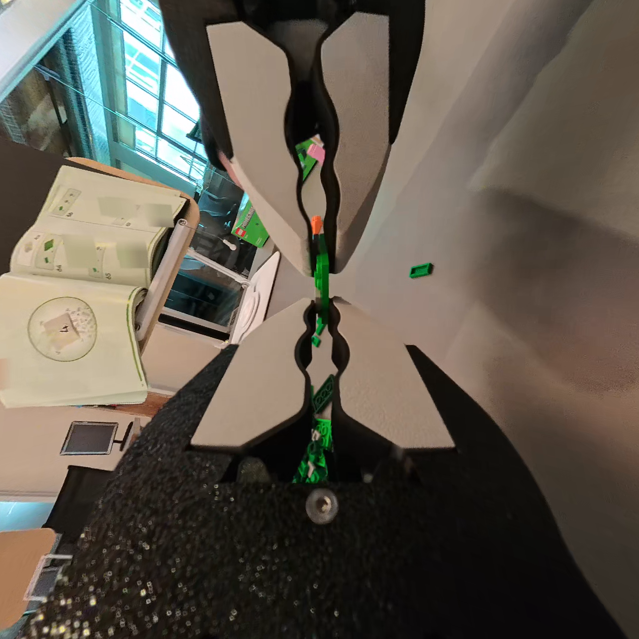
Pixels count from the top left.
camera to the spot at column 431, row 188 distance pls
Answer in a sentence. I'd estimate 8.2 inches.
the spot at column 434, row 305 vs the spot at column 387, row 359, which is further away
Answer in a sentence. I think the spot at column 434, row 305.
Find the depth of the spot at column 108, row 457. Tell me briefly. Around 115.3 inches.
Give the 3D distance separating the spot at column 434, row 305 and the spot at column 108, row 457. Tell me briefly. Straight line: 155.4 inches.
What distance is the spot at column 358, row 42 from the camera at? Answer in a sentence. It's 3.8 inches away.
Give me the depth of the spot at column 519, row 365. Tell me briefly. 4.7 inches, roughly.
